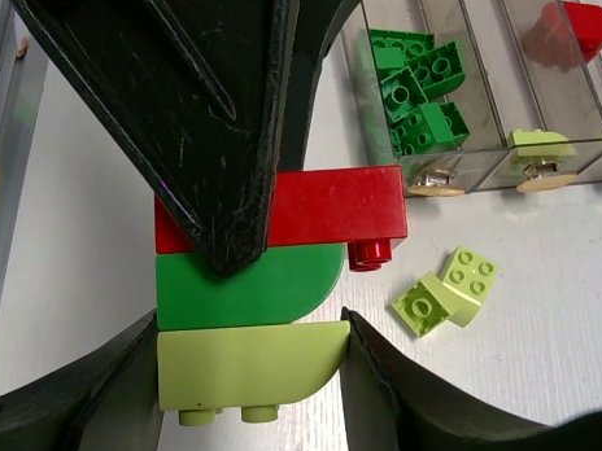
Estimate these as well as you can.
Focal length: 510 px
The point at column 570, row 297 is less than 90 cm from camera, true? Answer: Yes.
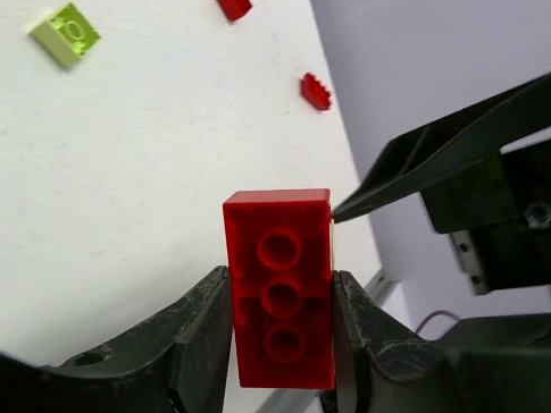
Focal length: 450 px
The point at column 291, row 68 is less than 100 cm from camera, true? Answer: Yes.
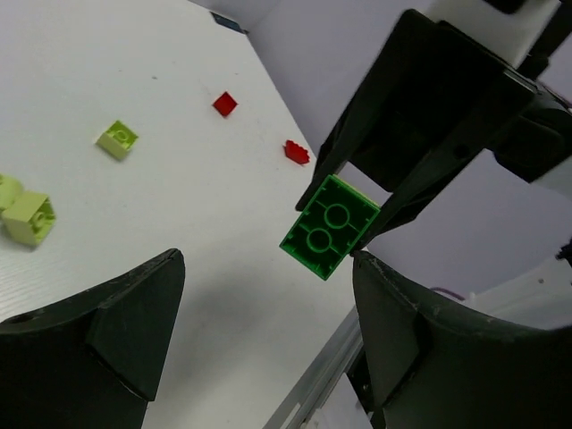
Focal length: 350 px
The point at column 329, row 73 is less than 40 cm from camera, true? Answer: No.
